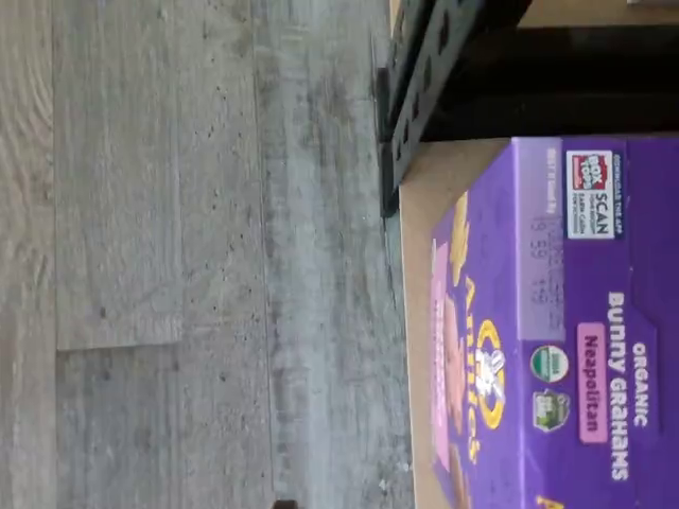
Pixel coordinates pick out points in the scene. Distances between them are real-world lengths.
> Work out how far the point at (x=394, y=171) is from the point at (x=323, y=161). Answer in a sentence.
Measured point to point, the point at (x=394, y=171) and the point at (x=323, y=161) are 0.066 m apart.
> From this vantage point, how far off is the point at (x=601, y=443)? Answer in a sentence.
The range from the camera to the point at (x=601, y=443) is 0.171 m.
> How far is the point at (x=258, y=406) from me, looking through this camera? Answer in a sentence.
Relative to the camera, the point at (x=258, y=406) sits at a depth of 0.436 m.
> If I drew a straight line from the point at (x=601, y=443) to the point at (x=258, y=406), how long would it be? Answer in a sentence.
A string stretched from the point at (x=601, y=443) to the point at (x=258, y=406) would measure 0.298 m.
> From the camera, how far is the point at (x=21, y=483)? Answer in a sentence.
The distance between the lens and the point at (x=21, y=483) is 0.423 m.
